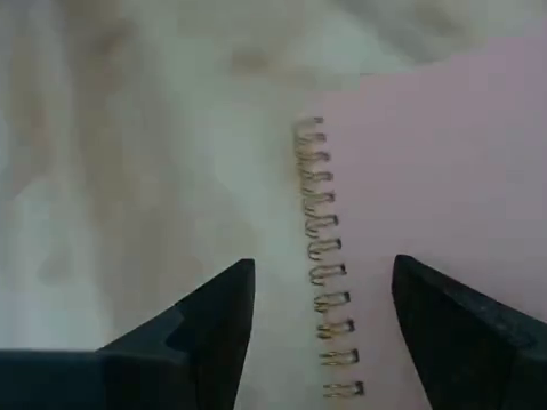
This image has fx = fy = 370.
If the arms must not cross, with one working from the image's left and the other from its right, which object goes to the left arm, the spiral notebook at pixel (475, 160) or the spiral binding at pixel (311, 138)?
The spiral binding.
To tow the spiral notebook at pixel (475, 160) farther from the spiral binding at pixel (311, 138), which way should the robot drag it, left or right?
Right.
